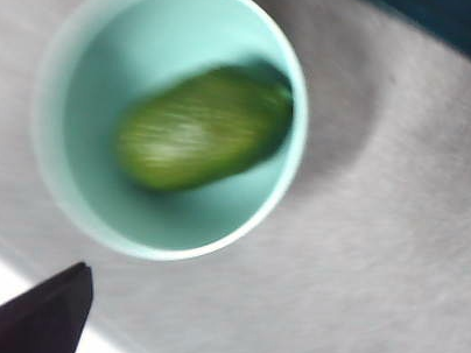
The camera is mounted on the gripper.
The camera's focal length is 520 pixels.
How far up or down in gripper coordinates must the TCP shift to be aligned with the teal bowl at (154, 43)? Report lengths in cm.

2.8 centimetres up

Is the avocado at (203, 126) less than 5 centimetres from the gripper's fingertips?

no

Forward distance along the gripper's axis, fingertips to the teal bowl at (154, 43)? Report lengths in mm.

156 millimetres

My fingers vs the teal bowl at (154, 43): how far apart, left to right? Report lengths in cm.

6.5 centimetres to the left

